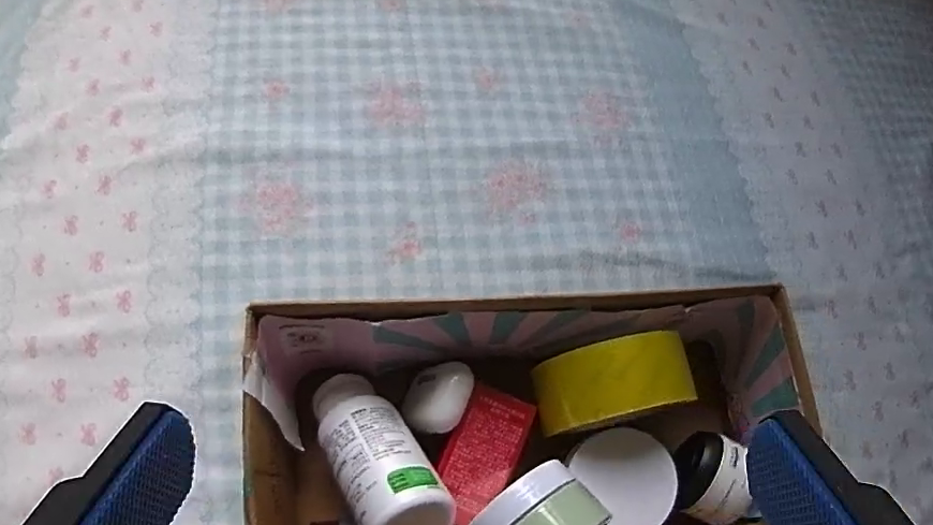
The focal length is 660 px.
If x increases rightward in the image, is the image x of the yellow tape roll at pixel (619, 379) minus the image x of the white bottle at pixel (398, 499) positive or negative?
Positive
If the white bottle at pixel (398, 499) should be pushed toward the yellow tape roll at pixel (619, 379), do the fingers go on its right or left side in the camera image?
Left
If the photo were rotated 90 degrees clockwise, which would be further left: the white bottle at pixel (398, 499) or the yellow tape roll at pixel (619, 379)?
The white bottle
